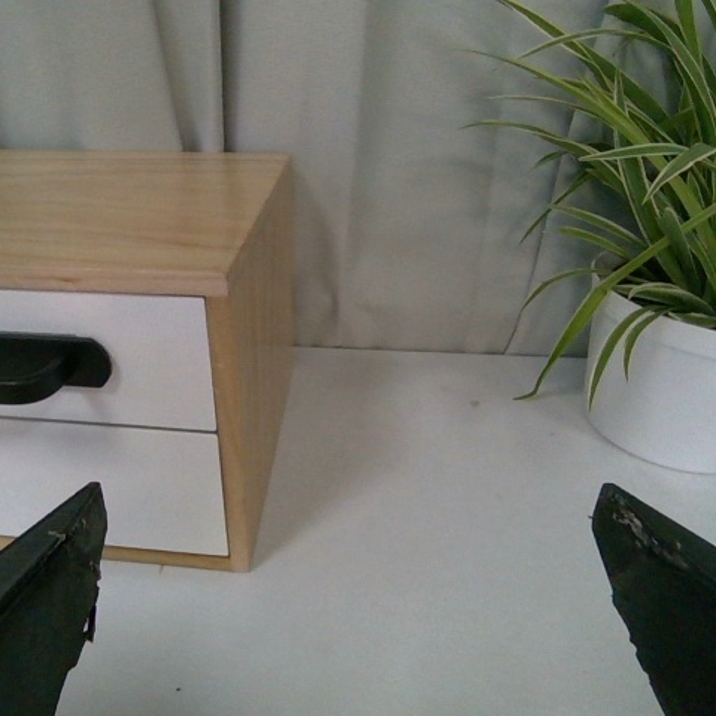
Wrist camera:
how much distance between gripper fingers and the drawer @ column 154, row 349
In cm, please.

About 21.4 cm

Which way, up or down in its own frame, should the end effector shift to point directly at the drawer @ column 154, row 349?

Down

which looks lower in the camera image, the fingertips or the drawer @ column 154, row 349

The fingertips

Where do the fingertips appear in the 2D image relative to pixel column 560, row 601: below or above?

Above

